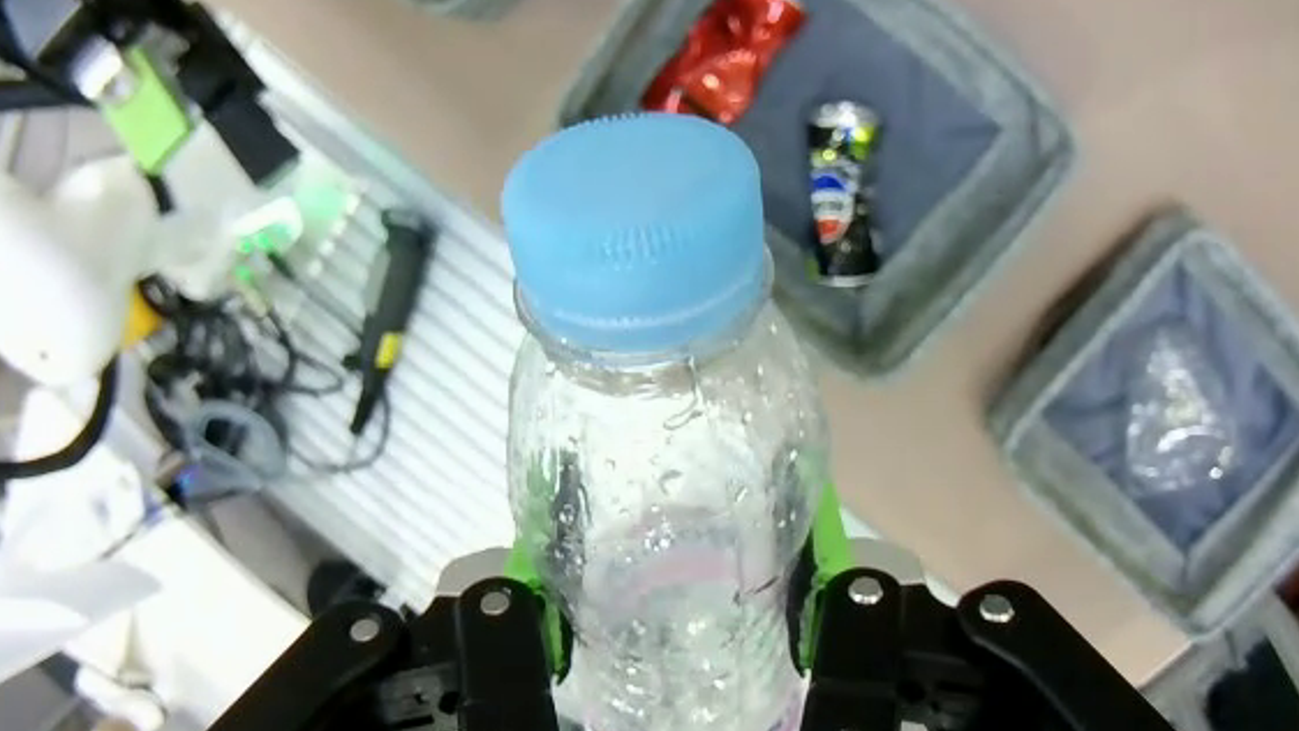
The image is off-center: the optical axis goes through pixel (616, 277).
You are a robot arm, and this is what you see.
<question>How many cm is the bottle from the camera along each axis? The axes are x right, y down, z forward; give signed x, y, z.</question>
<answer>(0.8, 2.2, 10.4)</answer>
